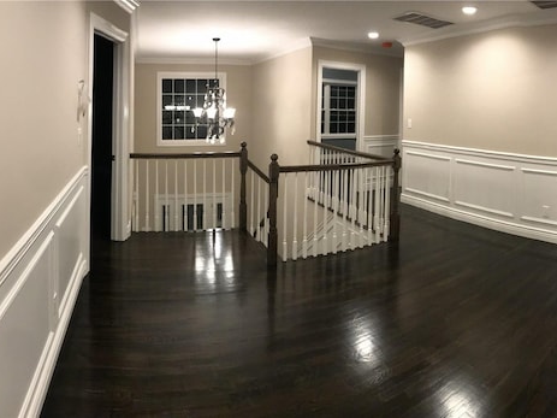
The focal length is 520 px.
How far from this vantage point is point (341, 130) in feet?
32.4

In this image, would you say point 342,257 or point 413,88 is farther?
point 413,88

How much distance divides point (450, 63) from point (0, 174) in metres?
6.09

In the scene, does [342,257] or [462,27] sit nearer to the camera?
[342,257]

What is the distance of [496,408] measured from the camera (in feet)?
8.10

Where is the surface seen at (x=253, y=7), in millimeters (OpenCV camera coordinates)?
(-265, -2145, 5595)

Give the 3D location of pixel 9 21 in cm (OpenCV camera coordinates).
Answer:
(-97, -68, 195)

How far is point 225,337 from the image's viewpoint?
3.30 m

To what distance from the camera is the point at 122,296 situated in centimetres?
399

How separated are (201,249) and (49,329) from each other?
251 centimetres

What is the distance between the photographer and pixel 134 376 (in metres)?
2.82

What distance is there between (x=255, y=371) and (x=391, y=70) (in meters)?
7.30

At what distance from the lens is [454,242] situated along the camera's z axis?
5608 millimetres

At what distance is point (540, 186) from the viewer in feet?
18.7

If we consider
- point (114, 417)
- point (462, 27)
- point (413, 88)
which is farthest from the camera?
point (413, 88)

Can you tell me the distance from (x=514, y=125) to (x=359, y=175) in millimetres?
2039

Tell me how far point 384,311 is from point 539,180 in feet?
10.3

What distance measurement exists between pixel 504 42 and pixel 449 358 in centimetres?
438

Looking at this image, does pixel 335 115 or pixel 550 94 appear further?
pixel 335 115

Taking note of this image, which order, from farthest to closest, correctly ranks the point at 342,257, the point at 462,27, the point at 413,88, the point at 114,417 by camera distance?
the point at 413,88, the point at 462,27, the point at 342,257, the point at 114,417

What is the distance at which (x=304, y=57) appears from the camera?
26.7 feet

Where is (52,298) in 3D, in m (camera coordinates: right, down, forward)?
(-1.19, 0.47, 2.85)

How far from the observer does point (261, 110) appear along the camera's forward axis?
34.8 ft
